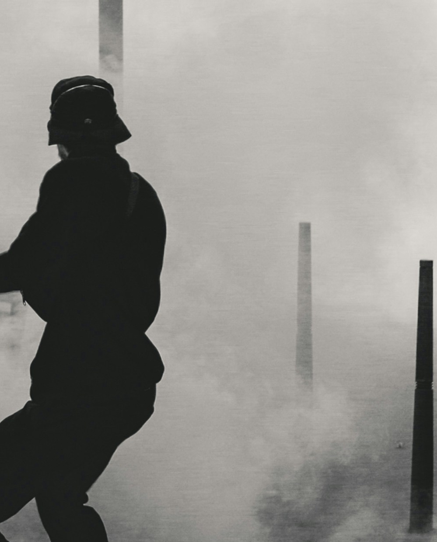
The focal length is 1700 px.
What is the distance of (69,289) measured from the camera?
358 cm

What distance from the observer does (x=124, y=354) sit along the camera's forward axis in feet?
11.8

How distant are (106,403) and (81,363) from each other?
0.33 ft

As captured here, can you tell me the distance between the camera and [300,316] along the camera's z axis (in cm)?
699

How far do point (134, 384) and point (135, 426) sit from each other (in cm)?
10

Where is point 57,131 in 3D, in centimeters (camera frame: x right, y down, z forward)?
(-35, -30, 367)

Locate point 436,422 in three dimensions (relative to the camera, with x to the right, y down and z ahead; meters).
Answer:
(0.93, 0.64, 7.20)

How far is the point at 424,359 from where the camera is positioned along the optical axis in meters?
5.19

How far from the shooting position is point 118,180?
3.66m

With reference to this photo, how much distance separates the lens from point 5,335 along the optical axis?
563 centimetres

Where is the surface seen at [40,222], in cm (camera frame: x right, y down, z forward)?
(-38, -10, 359)

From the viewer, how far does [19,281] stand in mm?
3571

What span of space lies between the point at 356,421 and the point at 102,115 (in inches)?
147

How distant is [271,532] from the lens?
17.2 ft

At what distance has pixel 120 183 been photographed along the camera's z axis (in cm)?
367

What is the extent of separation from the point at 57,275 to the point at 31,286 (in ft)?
0.20
